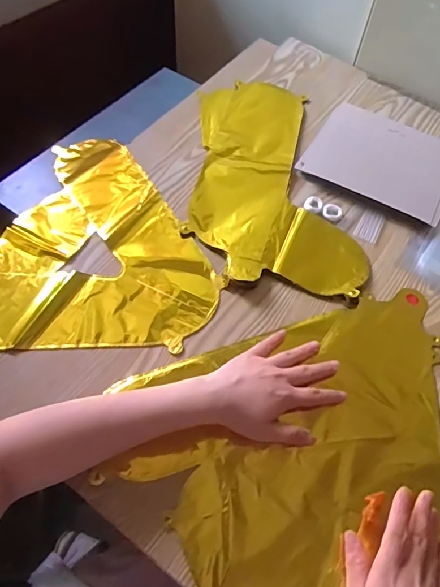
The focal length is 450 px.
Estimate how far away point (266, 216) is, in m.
0.633
